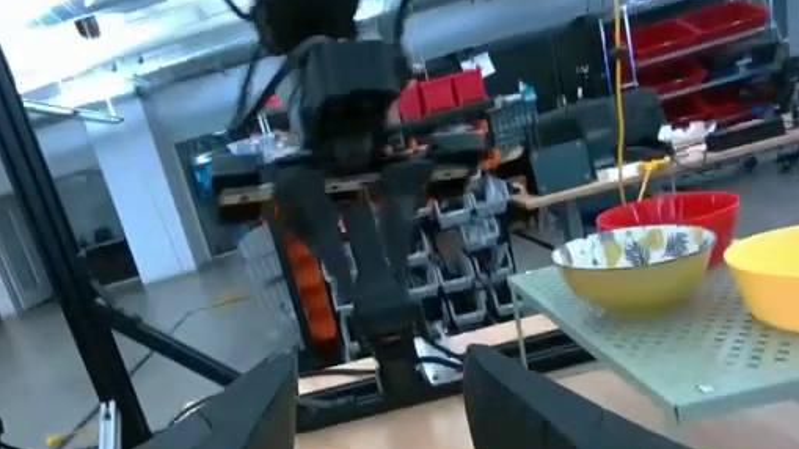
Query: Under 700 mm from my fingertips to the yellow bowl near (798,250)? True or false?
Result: True
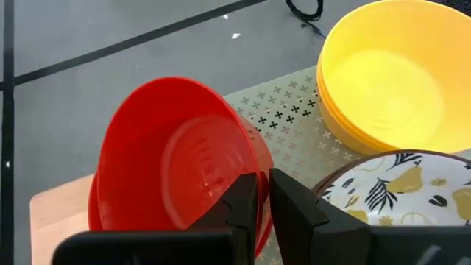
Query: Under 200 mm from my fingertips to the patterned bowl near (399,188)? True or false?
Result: True
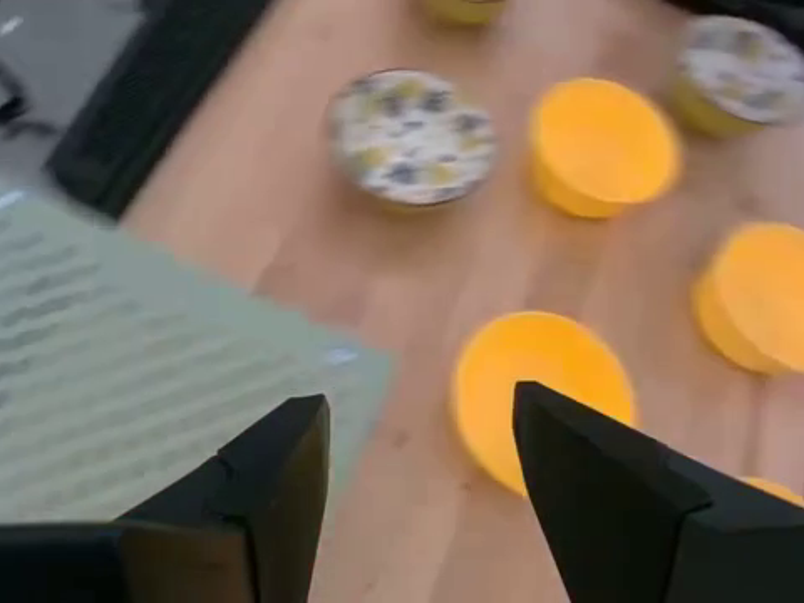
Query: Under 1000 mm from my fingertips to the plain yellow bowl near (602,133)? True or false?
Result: True
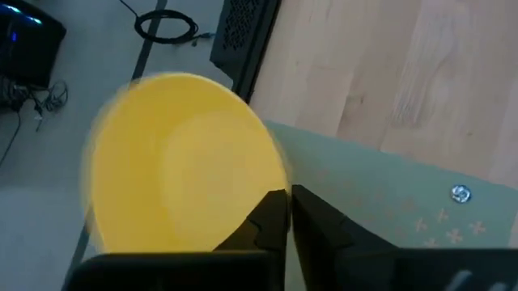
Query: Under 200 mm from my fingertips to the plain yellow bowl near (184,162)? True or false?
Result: True
